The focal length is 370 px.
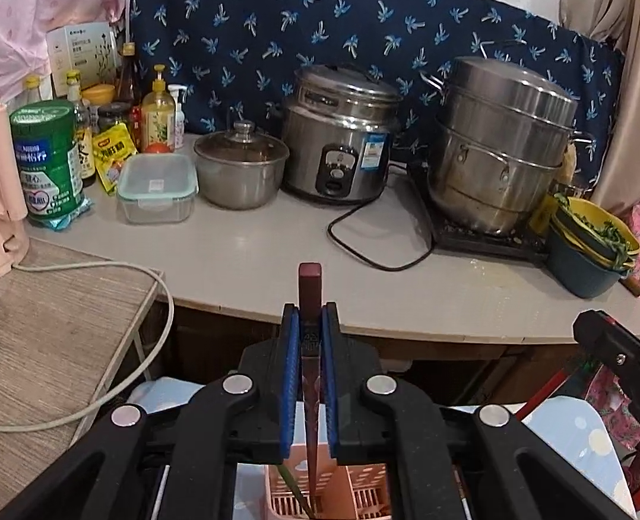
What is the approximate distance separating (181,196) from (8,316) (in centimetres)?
34.4

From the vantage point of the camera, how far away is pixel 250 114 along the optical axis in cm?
94.2

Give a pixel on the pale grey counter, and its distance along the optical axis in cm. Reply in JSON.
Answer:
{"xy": [262, 258], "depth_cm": 58.2}

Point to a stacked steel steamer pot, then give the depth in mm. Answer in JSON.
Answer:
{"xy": [502, 145], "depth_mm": 562}

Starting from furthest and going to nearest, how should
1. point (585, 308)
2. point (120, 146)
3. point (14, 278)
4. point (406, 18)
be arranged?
point (406, 18), point (120, 146), point (585, 308), point (14, 278)

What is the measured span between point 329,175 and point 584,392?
0.908 meters

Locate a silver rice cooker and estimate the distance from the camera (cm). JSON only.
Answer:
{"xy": [340, 154], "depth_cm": 66.8}

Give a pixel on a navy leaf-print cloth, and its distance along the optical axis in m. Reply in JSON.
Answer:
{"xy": [357, 12], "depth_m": 0.732}

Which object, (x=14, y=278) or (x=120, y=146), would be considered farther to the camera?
(x=120, y=146)

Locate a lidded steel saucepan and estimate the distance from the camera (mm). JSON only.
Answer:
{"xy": [241, 172], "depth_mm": 637}

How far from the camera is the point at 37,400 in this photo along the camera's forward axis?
271mm

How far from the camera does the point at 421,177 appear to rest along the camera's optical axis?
861mm

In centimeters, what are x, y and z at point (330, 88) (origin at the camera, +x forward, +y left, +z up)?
(61.6, -2.0, 31.2)

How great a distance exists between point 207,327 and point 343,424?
0.634 metres

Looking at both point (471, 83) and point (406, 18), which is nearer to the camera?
point (471, 83)

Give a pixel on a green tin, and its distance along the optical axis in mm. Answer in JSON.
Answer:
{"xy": [46, 163], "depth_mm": 449}

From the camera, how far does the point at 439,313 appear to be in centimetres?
54.5

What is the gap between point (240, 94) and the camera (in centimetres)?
90.9

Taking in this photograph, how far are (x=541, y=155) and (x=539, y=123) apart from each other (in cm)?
6.6

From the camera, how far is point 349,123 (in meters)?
0.642

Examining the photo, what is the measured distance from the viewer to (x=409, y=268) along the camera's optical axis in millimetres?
628

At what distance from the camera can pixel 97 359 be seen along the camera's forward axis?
33.7cm

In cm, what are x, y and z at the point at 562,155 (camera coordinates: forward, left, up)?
(58.5, -48.3, 19.2)
